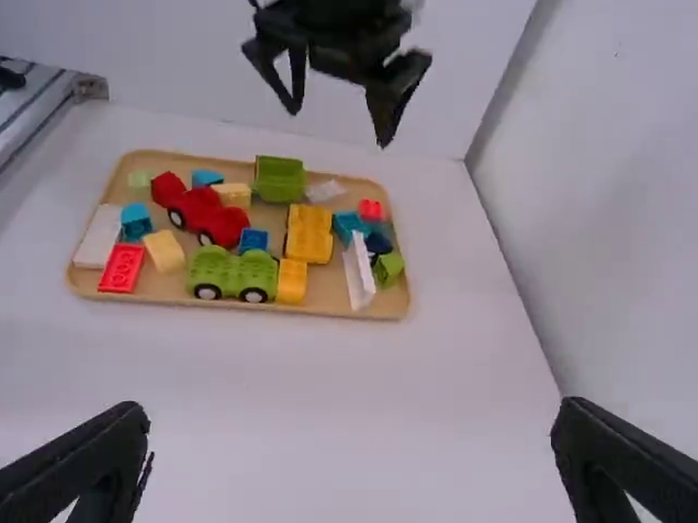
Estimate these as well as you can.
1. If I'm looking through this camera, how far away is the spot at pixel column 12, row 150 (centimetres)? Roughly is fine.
53 centimetres.
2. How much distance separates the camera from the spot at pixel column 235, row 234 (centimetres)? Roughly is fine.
Looks like 51 centimetres.
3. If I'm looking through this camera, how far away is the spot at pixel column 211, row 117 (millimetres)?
Estimated at 733 millimetres.
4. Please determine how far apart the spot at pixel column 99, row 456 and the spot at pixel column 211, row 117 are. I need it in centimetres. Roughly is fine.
About 74 centimetres.
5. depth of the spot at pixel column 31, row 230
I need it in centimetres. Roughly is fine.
Roughly 48 centimetres.
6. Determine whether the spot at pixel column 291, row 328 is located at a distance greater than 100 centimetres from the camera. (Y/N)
N
